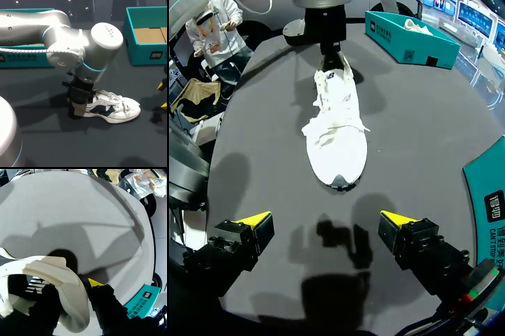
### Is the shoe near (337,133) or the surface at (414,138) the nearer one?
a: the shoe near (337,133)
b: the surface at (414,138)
a: the shoe near (337,133)

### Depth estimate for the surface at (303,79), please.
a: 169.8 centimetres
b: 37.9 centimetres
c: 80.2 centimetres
b: 37.9 centimetres

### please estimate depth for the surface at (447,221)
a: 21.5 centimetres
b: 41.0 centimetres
a: 21.5 centimetres

